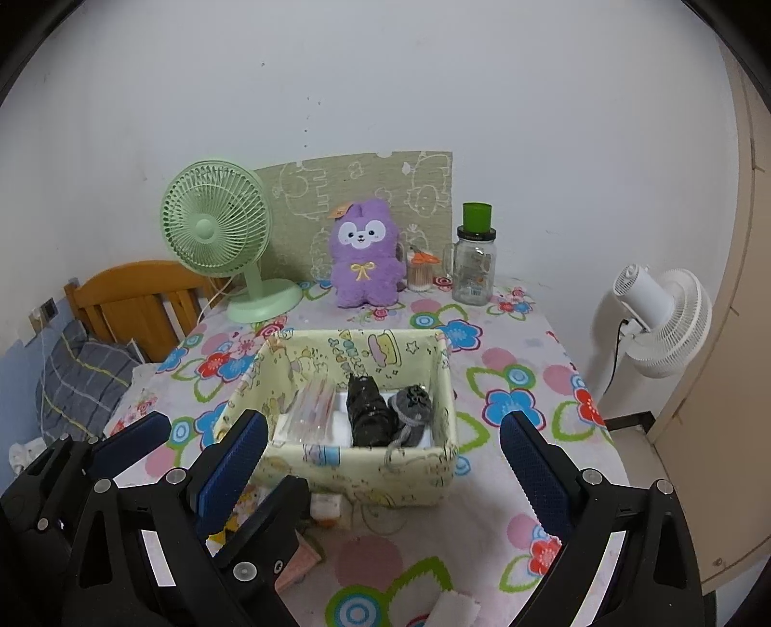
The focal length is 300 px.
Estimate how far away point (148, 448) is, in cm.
11.1
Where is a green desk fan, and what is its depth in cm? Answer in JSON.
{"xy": [222, 241], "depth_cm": 41.9}
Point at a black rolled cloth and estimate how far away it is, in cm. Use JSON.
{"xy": [369, 410], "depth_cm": 27.1}
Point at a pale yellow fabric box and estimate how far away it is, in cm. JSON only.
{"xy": [357, 475], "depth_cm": 20.6}
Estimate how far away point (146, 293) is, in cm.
70.1
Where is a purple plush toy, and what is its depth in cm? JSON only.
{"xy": [366, 261], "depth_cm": 53.1}
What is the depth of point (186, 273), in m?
0.66
